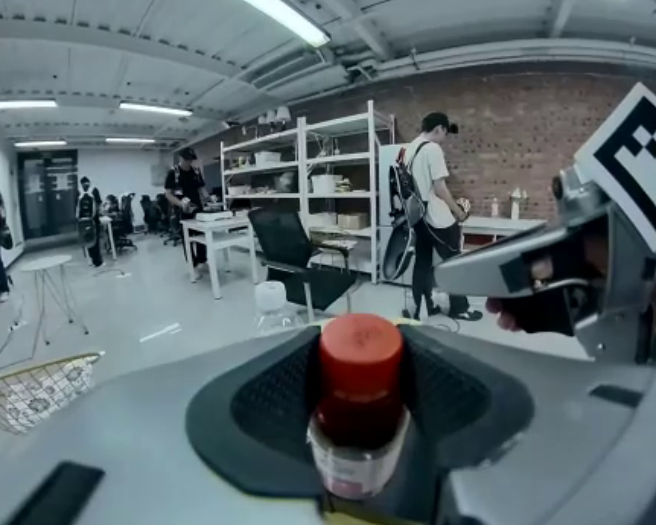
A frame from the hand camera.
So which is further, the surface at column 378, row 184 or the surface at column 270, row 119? surface at column 270, row 119
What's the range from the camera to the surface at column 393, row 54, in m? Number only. 2.02
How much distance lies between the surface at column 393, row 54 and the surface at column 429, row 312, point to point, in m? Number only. 3.01
